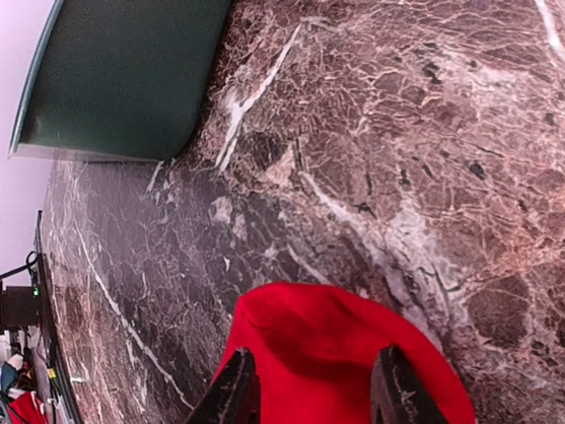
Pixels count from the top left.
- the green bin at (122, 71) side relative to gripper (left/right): left
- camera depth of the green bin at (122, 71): 11.5cm
